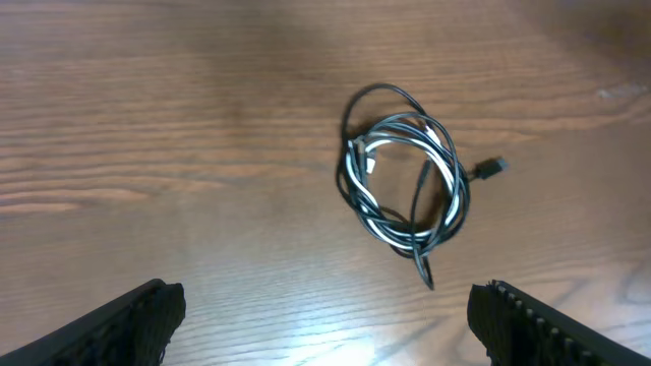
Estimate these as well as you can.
### How far is the point at (612, 201) from where the picture was taken? (in inches)
16.5 in.

### How far is the point at (459, 185) from where the picture was taken? (in inches)
13.9 in.

### Checking: how far is the point at (556, 203) from the point at (84, 237)? (in inches)
20.5 in.

### Distance of the point at (1, 85) from the lens? (in inches)
12.0 in.

### From where the camera stands, is the point at (84, 237) or the point at (556, 203) closer?
The point at (84, 237).

### Which is the closer of the two, the point at (126, 300) or the point at (231, 236)?
The point at (126, 300).

